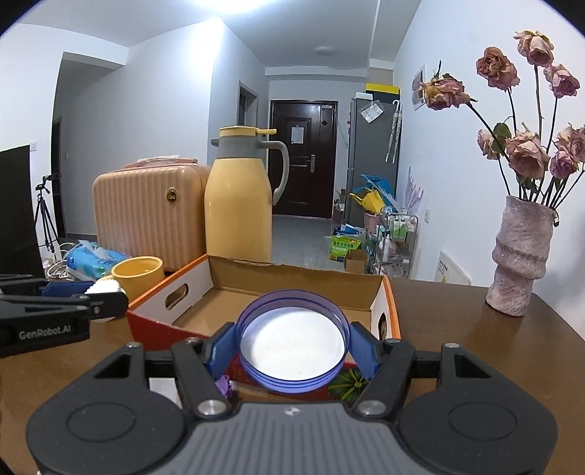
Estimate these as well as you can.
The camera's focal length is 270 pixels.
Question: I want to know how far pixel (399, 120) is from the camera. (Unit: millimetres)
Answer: 2473 millimetres

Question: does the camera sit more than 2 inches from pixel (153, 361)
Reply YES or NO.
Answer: YES

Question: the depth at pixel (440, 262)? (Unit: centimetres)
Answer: 135.1 centimetres

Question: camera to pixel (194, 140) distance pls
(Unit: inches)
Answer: 97.9 inches

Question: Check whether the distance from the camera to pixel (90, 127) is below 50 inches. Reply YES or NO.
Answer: NO

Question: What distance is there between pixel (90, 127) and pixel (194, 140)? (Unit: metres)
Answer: 1.825 metres

